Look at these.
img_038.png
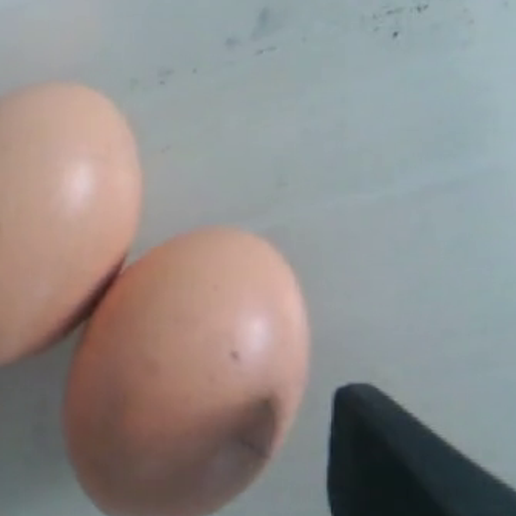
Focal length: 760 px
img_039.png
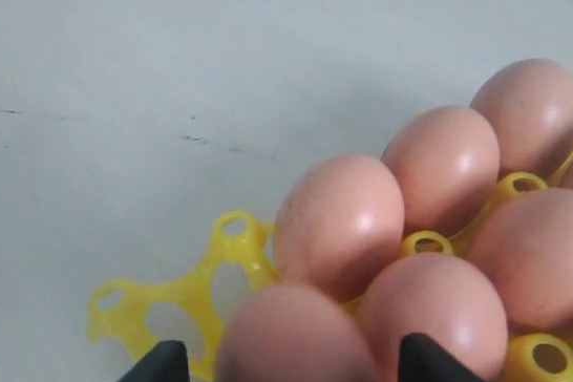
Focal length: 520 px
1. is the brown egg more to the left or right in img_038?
left
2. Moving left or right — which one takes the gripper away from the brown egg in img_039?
left
